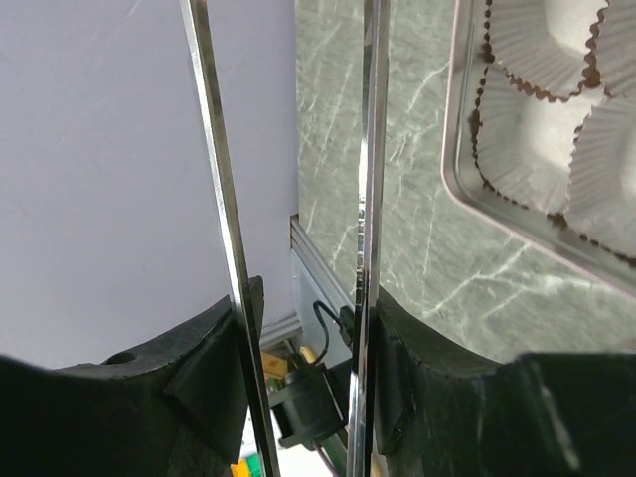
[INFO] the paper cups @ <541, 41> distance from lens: 18.6 cm
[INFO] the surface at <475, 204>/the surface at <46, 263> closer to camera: The surface at <475, 204>
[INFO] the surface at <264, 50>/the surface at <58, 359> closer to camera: The surface at <264, 50>
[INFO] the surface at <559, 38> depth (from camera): 18.1 cm
